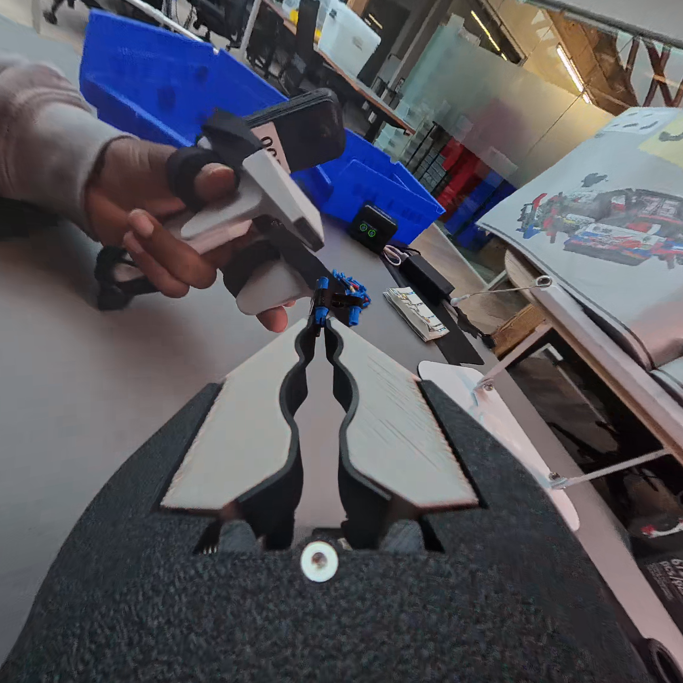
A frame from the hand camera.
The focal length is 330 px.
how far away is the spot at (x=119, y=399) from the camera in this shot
191mm or so.

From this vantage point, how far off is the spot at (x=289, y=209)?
145mm or so.

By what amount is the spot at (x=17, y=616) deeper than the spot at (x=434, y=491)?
The gap is 50mm.

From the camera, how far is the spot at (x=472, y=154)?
The camera is 4665mm from the spot at (x=472, y=154).

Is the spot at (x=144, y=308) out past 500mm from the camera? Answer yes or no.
no

